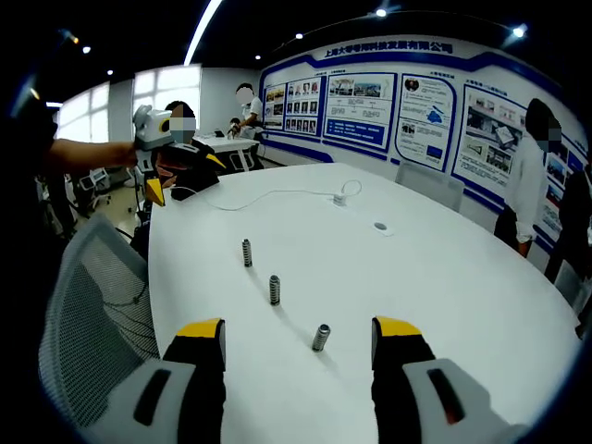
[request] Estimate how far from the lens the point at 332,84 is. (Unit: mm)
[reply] 2341 millimetres
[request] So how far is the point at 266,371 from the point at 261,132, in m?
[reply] 2.948 metres
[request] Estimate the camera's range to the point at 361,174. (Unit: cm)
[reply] 109.3 centimetres
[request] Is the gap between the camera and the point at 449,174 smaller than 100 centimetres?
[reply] No
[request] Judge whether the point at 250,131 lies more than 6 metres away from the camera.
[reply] No
